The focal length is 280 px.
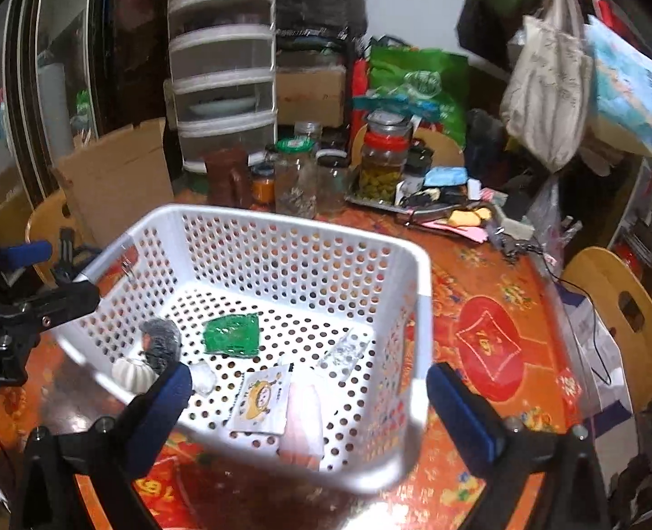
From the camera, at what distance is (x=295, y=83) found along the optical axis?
0.812 m

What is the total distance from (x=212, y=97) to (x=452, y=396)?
640mm

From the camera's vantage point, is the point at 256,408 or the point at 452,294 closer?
the point at 256,408

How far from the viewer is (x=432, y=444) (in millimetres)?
224

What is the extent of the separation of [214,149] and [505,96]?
2.587 ft

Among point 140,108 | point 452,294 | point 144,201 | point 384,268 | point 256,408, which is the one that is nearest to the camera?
point 256,408

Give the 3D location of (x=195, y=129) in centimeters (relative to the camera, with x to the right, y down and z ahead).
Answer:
(-27.9, -30.3, 51.0)

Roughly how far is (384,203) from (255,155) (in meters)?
0.308

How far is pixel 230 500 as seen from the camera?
6.74 inches

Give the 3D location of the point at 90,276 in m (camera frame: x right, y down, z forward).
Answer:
(-0.235, 0.007, 0.205)

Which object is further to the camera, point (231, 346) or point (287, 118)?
point (287, 118)

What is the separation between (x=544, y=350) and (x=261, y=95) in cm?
71.8

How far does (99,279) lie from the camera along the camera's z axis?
0.218 m

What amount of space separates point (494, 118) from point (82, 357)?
54.10 inches

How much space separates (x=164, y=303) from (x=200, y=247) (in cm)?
9.2

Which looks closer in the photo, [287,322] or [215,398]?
[215,398]

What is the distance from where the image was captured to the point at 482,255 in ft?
1.561

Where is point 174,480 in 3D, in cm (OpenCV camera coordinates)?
(-14.1, 20.2, 17.4)

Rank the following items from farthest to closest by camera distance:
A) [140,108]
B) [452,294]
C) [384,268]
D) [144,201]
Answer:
[140,108] > [144,201] > [452,294] > [384,268]

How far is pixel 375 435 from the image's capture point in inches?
7.20

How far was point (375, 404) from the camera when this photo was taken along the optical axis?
0.229 meters

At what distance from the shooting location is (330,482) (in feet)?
0.341

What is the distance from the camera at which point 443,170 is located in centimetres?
58.2
